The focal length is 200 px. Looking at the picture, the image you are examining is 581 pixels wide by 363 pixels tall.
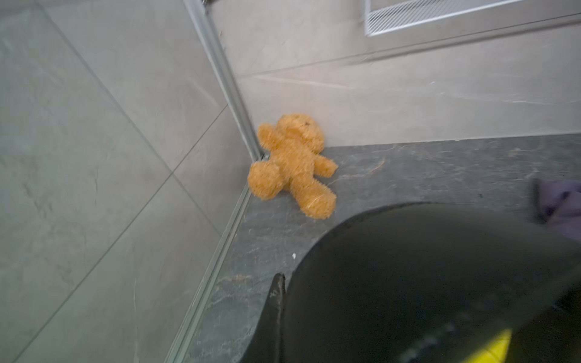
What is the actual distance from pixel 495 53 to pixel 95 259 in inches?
30.75

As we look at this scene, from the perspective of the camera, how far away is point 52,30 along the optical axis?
9.81 inches

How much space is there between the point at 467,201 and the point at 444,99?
231 millimetres

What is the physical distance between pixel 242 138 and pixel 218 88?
0.517 ft

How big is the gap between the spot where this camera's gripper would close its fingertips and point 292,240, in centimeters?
34.8

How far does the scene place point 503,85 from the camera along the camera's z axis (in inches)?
17.32

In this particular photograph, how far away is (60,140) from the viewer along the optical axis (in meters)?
0.26

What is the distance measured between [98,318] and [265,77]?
54.8cm

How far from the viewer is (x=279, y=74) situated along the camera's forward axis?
53.4 cm

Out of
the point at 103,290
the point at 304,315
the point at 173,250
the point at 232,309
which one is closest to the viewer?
the point at 304,315

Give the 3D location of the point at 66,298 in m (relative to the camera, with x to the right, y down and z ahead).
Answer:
(-0.285, 0.150, 0.258)

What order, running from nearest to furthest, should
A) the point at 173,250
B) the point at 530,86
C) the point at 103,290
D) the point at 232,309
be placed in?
1. the point at 103,290
2. the point at 232,309
3. the point at 173,250
4. the point at 530,86

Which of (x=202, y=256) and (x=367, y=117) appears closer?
(x=202, y=256)

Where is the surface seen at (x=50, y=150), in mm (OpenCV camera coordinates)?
(-292, -26, 247)

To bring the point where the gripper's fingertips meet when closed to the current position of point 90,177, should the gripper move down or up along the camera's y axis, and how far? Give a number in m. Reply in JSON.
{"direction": "up", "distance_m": 0.044}

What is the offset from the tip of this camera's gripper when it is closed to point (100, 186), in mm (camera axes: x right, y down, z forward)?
(-275, -33, 197)

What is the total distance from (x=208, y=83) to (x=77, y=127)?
0.29m

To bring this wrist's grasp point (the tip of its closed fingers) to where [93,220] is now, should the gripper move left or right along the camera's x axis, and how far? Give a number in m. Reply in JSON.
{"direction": "left", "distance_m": 0.277}

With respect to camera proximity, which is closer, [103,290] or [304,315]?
[304,315]

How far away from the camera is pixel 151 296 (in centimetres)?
36.0

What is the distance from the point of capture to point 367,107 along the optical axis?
536 mm

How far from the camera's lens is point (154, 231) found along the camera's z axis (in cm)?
36.7

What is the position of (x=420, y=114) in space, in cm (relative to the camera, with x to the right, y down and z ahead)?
(33.0, -14.0, 51.5)

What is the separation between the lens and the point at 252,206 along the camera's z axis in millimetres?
528

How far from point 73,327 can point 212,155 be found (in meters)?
0.35

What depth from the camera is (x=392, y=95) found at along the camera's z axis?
1.651ft
